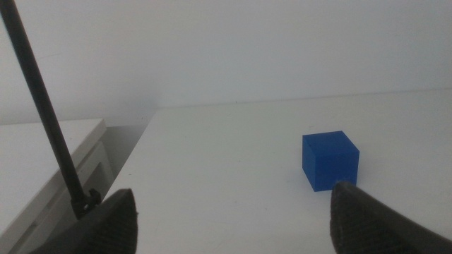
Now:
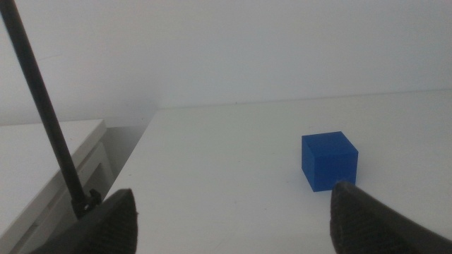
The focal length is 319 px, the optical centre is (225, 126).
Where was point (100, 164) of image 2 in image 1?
[100, 163]
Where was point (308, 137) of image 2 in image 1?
[309, 137]
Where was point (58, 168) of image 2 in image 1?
[58, 168]
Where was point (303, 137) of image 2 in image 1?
[304, 136]
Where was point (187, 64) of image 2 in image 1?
[187, 63]
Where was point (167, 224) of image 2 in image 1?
[167, 223]
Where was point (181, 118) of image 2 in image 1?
[181, 117]
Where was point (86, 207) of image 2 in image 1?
[85, 206]
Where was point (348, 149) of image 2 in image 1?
[349, 148]
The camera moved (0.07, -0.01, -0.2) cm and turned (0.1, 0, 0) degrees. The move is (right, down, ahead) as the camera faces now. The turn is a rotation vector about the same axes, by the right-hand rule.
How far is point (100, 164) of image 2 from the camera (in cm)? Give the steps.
Same point in image 1: (100, 163)
Lens distortion: small
Without the rotation = (100, 163) rotated by (-0.1, 0, 0) degrees = (100, 164)
Parallax in x = 100 - 100 = 0 px, too small to triangulate
Depth by eye ≈ 64.4 cm
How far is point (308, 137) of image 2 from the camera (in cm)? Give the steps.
Same point in image 1: (309, 137)
Lens distortion: small
Without the rotation = (309, 137) rotated by (-0.1, 0, 0) degrees = (309, 138)
Parallax in x = 309 - 308 = 1 px, too small to triangulate
Depth by eye ≈ 40.2 cm
